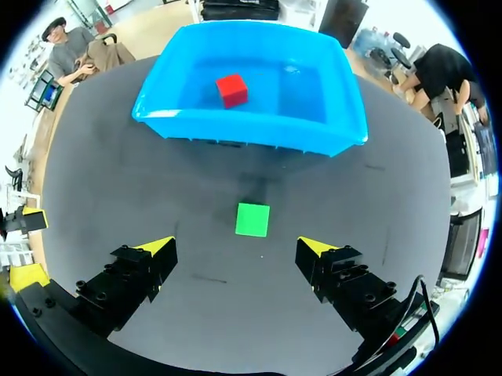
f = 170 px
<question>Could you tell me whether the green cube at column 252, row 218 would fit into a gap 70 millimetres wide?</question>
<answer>Yes.</answer>
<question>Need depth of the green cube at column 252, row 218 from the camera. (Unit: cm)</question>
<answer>Maybe 15.1 centimetres.</answer>
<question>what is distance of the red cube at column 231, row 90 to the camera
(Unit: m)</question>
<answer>Its depth is about 0.167 metres.</answer>
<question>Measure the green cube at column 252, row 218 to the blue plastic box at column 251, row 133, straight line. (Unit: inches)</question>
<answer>My estimate is 3.2 inches.</answer>
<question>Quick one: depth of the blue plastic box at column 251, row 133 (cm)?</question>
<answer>Its depth is about 15.6 centimetres.</answer>
